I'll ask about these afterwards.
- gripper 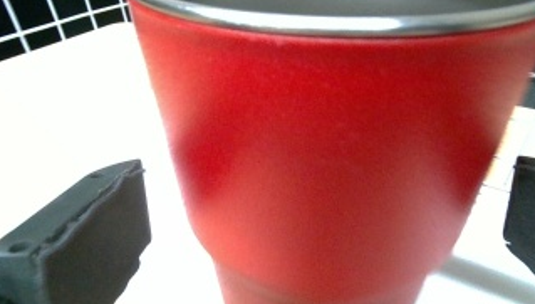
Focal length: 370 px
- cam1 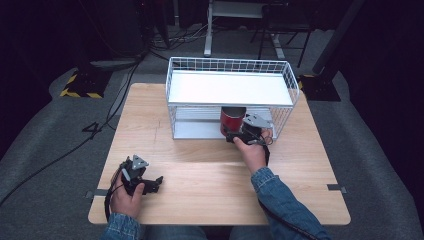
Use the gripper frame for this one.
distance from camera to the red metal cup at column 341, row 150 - 2.5 inches
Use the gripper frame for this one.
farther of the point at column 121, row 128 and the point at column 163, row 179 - the point at column 121, row 128
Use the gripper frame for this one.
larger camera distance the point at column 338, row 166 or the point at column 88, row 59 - the point at column 88, row 59
